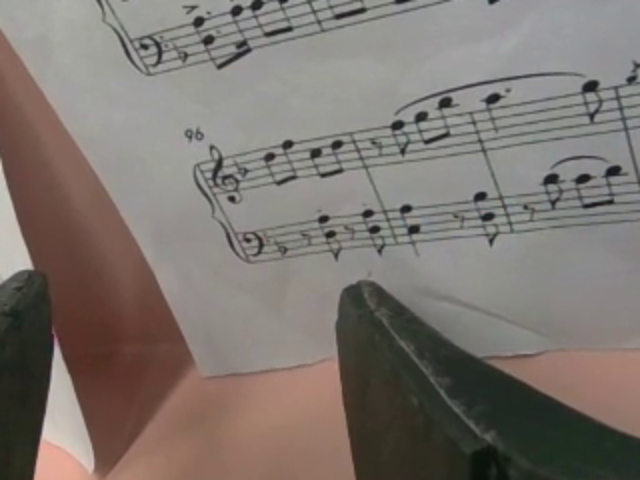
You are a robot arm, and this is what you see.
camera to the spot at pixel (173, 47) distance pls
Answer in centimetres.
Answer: 12.9 cm
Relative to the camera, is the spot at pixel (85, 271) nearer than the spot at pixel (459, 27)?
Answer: no
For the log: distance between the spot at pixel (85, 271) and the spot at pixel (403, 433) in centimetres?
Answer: 8.7 cm
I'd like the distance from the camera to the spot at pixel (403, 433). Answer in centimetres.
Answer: 10.4 cm
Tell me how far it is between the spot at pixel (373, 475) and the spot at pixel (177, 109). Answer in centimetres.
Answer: 6.3 cm
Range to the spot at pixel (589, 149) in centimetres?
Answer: 12.4 cm
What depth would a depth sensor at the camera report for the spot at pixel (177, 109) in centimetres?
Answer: 13.6 cm
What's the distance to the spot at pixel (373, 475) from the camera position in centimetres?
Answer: 12.3 cm
